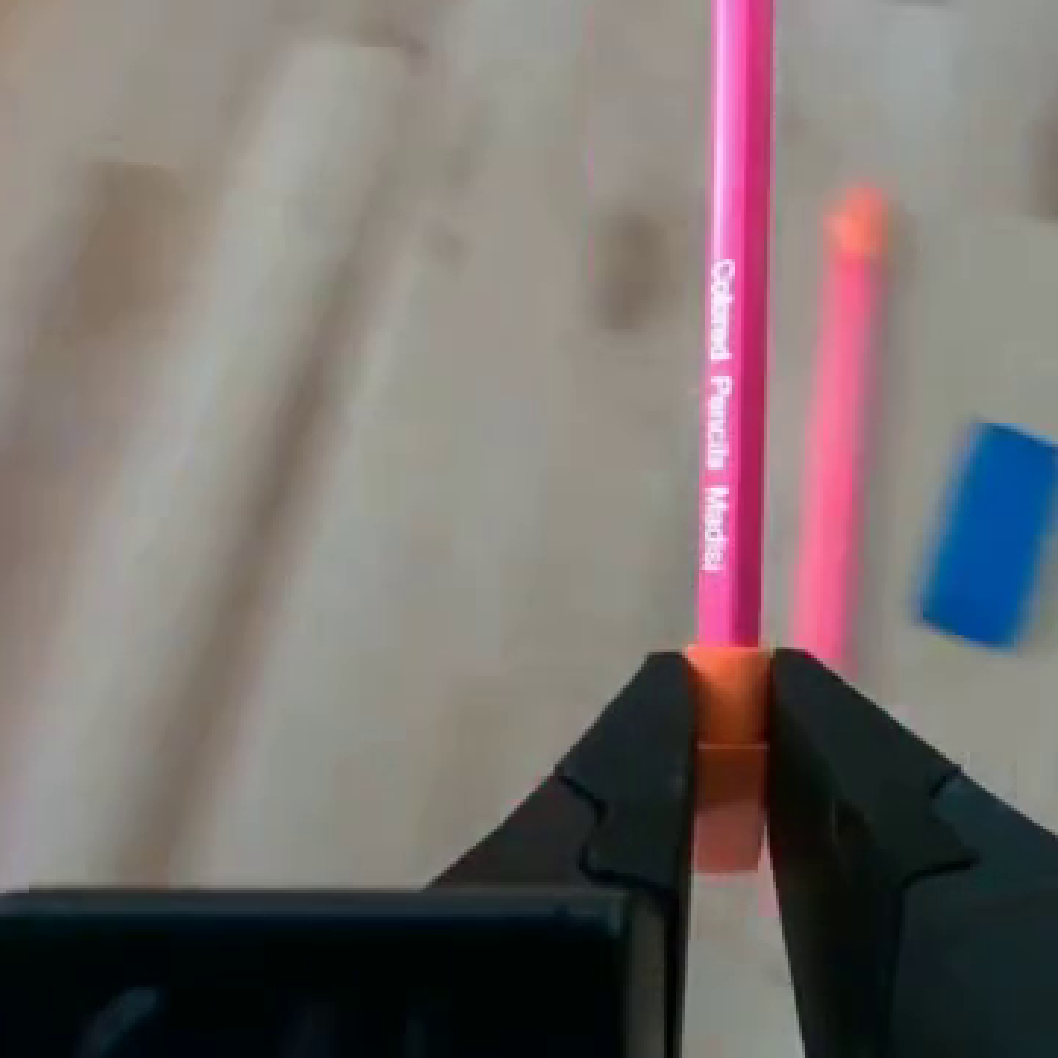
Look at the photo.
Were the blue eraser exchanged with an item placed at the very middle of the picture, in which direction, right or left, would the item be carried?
Right
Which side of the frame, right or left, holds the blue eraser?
Right
